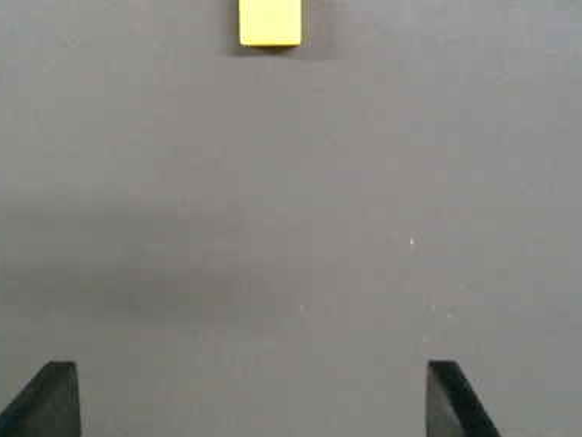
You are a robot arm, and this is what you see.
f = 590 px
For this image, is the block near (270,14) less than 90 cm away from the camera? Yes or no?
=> yes
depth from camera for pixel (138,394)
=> 61.9 cm
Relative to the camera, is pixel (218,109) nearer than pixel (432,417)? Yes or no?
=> no
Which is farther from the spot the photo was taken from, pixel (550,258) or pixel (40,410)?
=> pixel (550,258)
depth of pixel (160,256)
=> 57.9 cm
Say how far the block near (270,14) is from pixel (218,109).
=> 10.8 cm
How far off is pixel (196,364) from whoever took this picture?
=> 60.9 cm
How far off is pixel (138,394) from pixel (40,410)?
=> 51.7 cm
